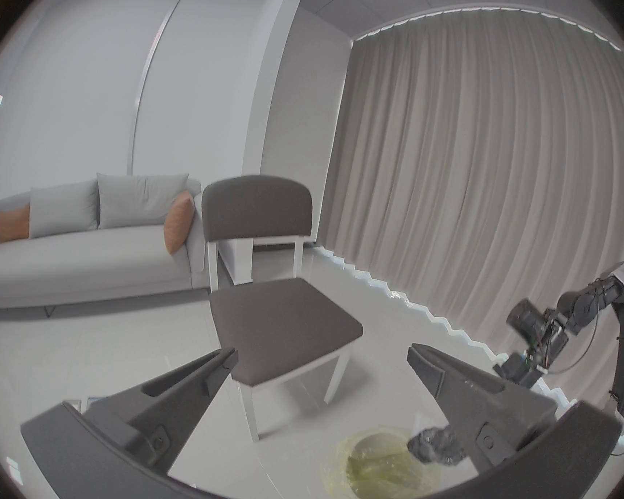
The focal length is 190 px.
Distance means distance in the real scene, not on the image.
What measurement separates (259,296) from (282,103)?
1937 millimetres

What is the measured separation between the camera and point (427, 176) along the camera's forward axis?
1304 millimetres

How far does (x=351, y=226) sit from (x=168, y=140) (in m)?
1.933

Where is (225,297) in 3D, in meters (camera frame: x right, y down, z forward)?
(-0.273, 0.148, 0.551)

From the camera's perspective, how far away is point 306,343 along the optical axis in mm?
426

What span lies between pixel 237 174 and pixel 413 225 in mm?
1377

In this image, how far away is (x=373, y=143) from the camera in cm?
167.2

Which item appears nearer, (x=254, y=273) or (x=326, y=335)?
(x=326, y=335)

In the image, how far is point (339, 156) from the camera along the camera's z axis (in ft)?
6.929

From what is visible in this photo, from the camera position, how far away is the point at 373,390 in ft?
2.355

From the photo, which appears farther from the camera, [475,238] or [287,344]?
[475,238]

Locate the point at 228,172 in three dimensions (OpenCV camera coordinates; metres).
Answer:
(-0.582, -0.538, 1.207)

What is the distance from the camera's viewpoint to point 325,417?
1.914ft

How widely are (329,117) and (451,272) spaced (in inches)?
82.57

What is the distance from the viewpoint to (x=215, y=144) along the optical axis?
1419 mm

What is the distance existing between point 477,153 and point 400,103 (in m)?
0.883

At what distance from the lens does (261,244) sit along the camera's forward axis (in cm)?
208.7

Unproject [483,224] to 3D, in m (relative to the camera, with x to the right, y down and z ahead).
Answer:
(1.226, -0.193, 1.046)

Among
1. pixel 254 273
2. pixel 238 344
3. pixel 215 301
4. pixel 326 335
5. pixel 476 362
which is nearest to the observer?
pixel 238 344

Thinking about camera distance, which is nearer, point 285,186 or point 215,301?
point 215,301

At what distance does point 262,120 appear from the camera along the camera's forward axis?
982mm

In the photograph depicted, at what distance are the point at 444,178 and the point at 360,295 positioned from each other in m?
1.189

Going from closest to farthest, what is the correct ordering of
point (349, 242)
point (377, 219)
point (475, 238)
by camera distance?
point (475, 238)
point (377, 219)
point (349, 242)
